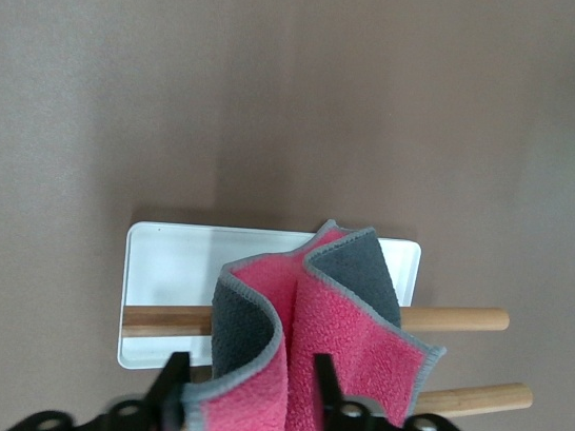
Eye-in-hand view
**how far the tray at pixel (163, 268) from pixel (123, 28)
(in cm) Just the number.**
15.9

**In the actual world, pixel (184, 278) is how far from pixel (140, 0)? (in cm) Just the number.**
18.7

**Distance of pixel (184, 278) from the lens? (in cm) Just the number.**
29.3

